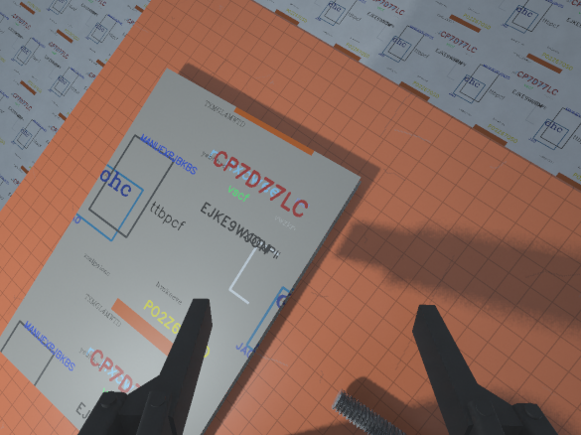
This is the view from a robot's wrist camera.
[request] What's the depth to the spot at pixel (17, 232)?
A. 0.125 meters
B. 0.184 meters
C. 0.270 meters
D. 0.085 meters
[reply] C.
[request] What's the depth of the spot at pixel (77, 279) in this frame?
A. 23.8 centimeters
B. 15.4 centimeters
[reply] A.
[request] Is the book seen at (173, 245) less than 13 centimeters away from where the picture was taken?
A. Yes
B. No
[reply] B.
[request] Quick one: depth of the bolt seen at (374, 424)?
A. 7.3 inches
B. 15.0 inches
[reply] A.
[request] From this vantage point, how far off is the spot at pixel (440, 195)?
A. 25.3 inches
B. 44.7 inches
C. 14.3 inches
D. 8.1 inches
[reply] D.
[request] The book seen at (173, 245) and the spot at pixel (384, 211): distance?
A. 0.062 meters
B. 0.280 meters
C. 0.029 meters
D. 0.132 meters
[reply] D.
